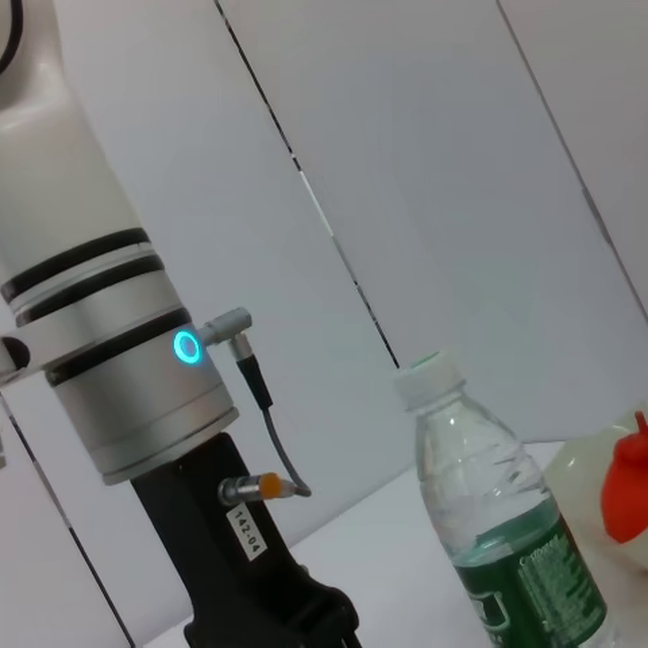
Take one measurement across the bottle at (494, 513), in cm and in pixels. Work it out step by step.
True size ≈ 5.8 cm
Edge pixels: (441, 541), (548, 487)
Apparent size = √((548 - 441)² + (541 - 487)²) = 120 px
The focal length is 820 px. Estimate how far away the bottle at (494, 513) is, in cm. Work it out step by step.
Distance = focal length · true size / apparent size = 820 · 5.8 / 120 = 39.6 cm
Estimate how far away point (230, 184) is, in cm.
93.8
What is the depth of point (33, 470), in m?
0.814
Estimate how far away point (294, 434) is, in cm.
92.9
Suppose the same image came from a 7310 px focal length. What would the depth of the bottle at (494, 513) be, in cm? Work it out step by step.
Distance = focal length · true size / apparent size = 7310 · 5.8 / 120 = 353.3 cm
